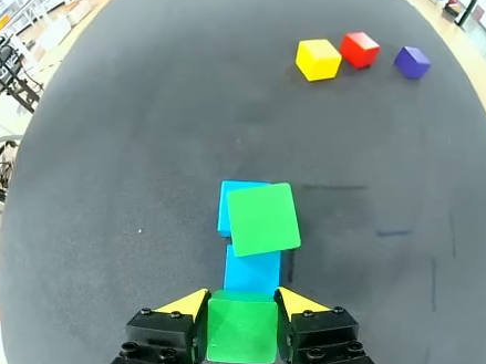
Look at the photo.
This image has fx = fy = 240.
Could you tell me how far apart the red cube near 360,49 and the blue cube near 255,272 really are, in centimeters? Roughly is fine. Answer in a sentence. The distance separating the red cube near 360,49 and the blue cube near 255,272 is roughly 23 cm.
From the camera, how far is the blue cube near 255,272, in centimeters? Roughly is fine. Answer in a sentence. The depth of the blue cube near 255,272 is 13 cm.
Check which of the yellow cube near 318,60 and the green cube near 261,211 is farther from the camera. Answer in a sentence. In terms of distance to the camera, between the yellow cube near 318,60 and the green cube near 261,211 the larger belongs to the yellow cube.
